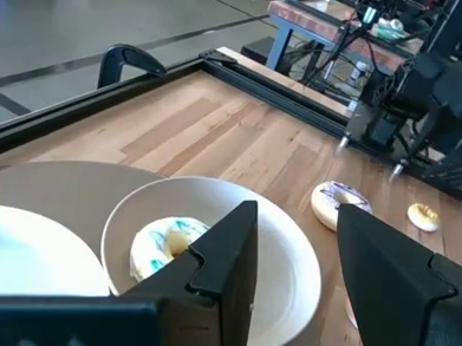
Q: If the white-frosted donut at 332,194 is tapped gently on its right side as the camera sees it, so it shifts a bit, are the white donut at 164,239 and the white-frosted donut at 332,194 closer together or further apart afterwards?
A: Closer together
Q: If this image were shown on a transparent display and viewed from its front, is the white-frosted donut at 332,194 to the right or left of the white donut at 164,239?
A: Right
